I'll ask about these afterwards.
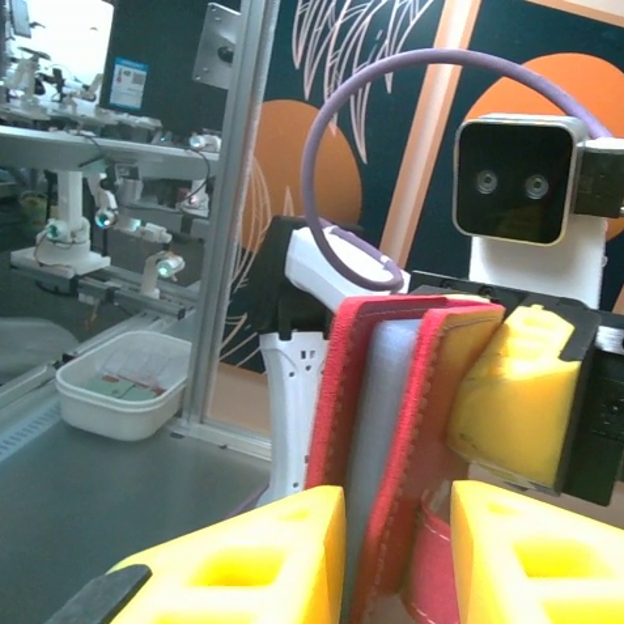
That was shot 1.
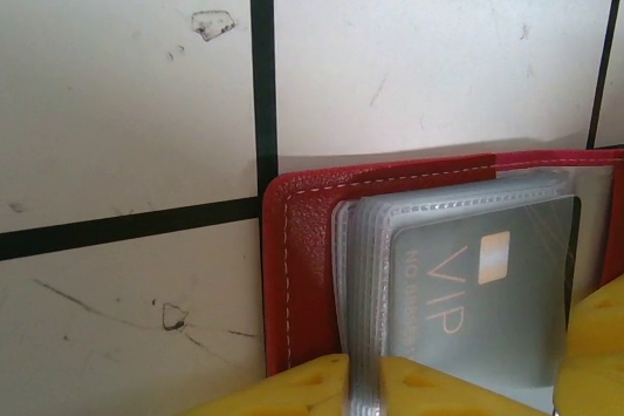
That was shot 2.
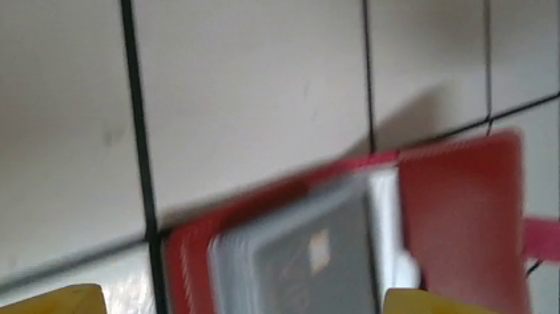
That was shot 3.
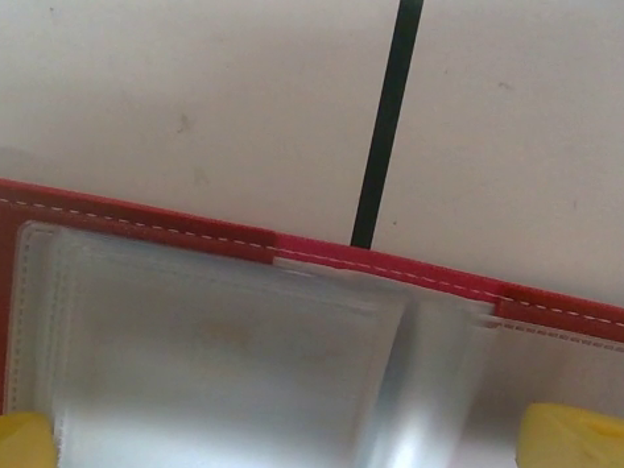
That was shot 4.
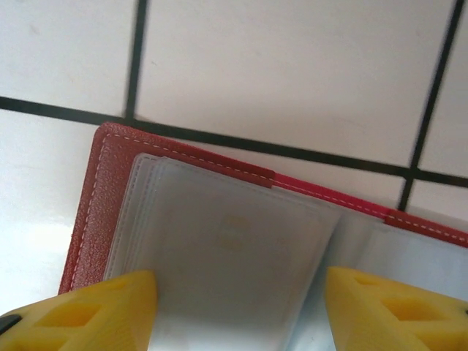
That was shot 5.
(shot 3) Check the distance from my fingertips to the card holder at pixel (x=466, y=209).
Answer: 14.4cm
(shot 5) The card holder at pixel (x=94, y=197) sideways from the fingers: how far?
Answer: left by 4.8cm
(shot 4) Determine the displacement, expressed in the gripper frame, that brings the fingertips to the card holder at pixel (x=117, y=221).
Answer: left by 3.1cm; up by 3.4cm; forward by 2.0cm
